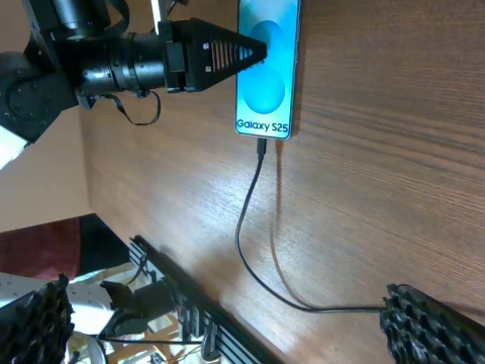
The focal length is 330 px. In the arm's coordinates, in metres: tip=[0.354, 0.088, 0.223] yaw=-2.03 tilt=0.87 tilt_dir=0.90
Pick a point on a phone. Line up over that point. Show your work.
Phone: at (268, 16)
Going straight down, the gripper lands at: (468, 175)
Error right in the image ≈ -0.201 m
Error up in the image ≈ 0.135 m
Image right, in the arm's axes = (cos(yaw), sin(yaw)) = (cos(-2.03), sin(-2.03)) = (-0.443, -0.896)
Image up, in the arm's axes = (-sin(yaw), cos(yaw)) = (0.896, -0.443)
Move = error right · image right + error up · image up = -0.201 · (-0.443, -0.896) + 0.135 · (0.896, -0.443) = (0.210, 0.120) m
New position = tip + move = (0.354, 0.088) + (0.210, 0.120) = (0.564, 0.208) m
Length of the move = √(0.210² + 0.120²) = 0.242 m
Lined up already (within 0.02 m)? 0.242 ≥ 0.02, so no
